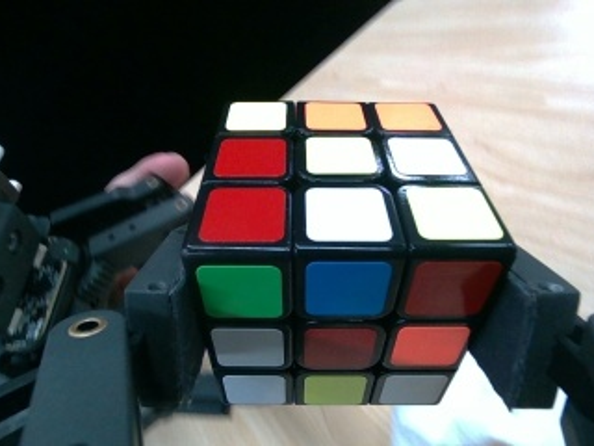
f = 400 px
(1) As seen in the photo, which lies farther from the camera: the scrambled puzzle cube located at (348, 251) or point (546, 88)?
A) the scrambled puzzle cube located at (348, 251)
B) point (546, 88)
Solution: B) point (546, 88)
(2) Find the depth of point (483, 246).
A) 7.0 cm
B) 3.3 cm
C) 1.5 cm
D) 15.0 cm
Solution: A) 7.0 cm
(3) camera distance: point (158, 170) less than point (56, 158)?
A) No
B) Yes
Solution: B) Yes
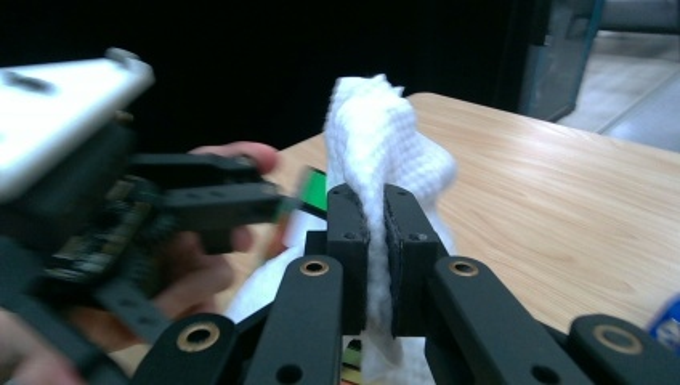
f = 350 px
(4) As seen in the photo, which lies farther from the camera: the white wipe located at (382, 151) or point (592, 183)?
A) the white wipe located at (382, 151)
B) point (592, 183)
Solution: B) point (592, 183)
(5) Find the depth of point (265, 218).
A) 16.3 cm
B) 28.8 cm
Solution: A) 16.3 cm
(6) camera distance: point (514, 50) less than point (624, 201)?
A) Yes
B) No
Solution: B) No
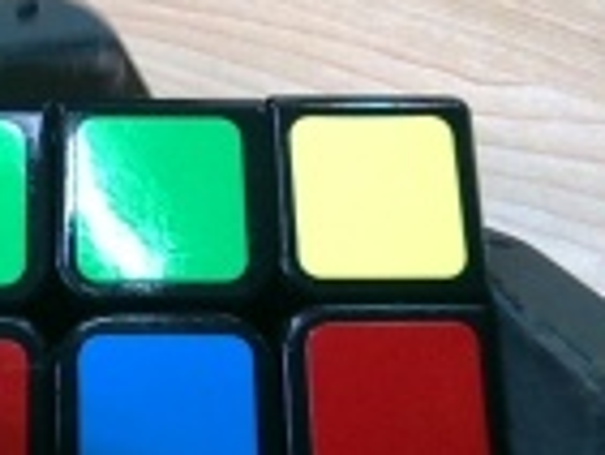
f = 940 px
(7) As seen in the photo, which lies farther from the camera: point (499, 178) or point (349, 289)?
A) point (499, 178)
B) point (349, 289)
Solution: A) point (499, 178)
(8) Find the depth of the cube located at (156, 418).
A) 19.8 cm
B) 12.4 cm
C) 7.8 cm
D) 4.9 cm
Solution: C) 7.8 cm
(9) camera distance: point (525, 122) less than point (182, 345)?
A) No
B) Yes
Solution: A) No
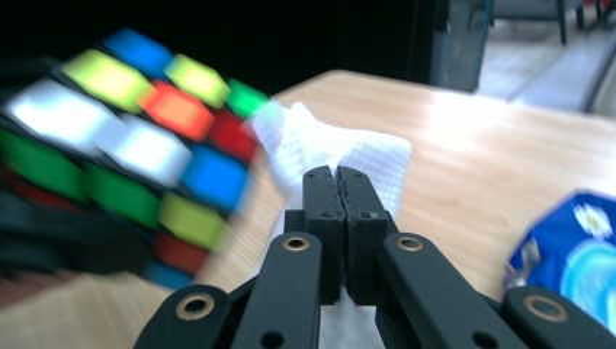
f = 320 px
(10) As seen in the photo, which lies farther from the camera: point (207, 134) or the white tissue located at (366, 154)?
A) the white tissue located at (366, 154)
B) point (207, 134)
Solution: A) the white tissue located at (366, 154)
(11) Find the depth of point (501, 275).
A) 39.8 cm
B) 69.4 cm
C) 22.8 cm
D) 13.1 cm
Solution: C) 22.8 cm
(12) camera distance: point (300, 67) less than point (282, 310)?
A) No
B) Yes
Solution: A) No
